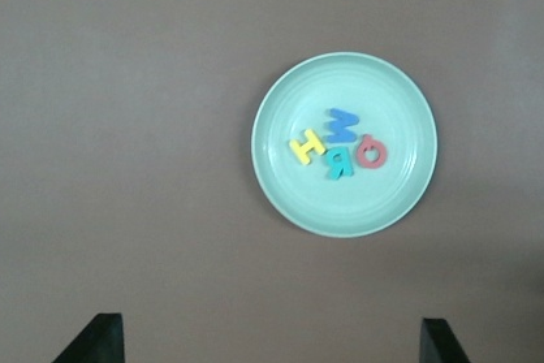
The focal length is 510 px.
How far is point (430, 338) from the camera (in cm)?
13.7
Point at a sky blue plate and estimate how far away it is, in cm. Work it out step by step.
Location: (350, 206)
Endpoints: (279, 80), (409, 210)
Apparent span = sqrt((409 - 279)^2 + (210 - 80)^2) = 184 px
Real span ≈ 20.1 cm
Depth = focal length * real span / apparent span = 510 * 20.1 / 184 = 55.7 cm
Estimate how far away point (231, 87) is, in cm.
56.9
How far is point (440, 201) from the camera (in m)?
0.574
